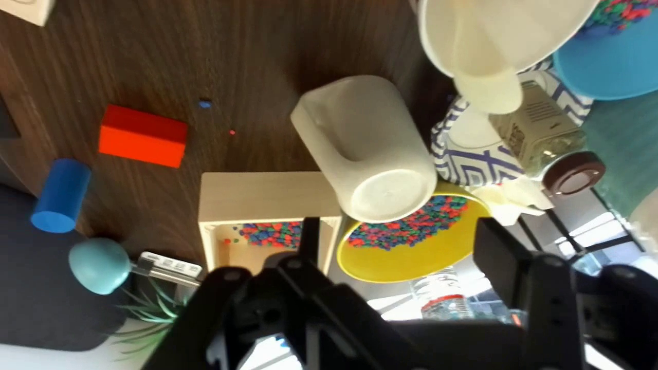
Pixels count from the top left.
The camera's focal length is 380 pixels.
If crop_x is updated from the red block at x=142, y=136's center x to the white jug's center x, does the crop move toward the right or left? right
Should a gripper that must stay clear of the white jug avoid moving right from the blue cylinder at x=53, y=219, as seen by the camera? yes
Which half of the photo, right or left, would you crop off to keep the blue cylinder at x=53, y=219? right
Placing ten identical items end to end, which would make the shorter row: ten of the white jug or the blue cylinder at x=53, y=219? the blue cylinder
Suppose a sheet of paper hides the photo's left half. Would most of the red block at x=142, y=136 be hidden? yes
